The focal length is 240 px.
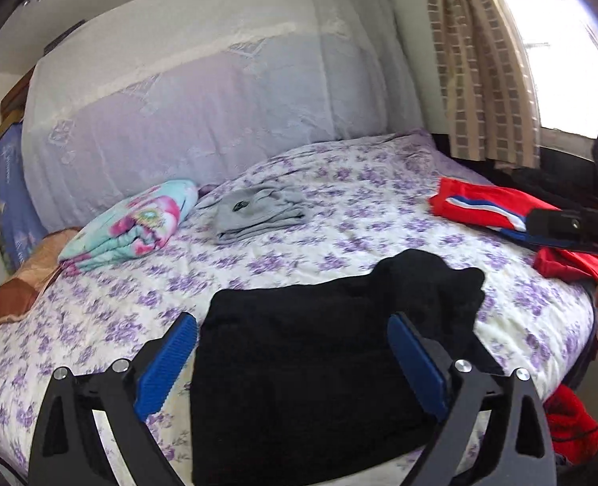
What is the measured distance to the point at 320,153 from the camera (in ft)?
2.788

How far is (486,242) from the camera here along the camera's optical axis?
336 mm

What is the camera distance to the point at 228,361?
20.8 centimetres

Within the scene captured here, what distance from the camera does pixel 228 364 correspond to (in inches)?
8.10

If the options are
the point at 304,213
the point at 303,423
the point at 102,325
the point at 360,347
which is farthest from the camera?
the point at 304,213

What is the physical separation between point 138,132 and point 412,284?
1.027 m

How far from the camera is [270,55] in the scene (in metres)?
0.737

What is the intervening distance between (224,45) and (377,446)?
1144mm

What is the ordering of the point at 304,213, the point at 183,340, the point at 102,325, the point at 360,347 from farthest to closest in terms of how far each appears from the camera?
the point at 304,213 > the point at 102,325 > the point at 360,347 > the point at 183,340

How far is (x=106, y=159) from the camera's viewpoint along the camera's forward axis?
0.731 metres

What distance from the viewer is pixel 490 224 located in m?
0.354

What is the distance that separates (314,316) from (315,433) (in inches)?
4.40

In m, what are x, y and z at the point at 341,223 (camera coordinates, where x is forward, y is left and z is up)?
(0.537, -0.094, 0.043)

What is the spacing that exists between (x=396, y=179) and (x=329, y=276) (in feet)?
1.884

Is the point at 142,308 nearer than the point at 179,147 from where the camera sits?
Yes

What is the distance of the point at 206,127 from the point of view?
2.673 feet

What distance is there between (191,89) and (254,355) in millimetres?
954

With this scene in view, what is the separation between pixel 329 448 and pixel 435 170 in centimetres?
84.8

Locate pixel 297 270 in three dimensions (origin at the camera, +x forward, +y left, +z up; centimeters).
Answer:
(38.3, 0.2, -4.3)

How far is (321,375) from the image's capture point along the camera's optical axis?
18.2 centimetres

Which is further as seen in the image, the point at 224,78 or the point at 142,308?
the point at 224,78

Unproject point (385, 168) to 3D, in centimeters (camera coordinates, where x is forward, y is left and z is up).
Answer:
(77.5, -29.7, 25.5)

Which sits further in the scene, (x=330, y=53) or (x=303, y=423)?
(x=330, y=53)
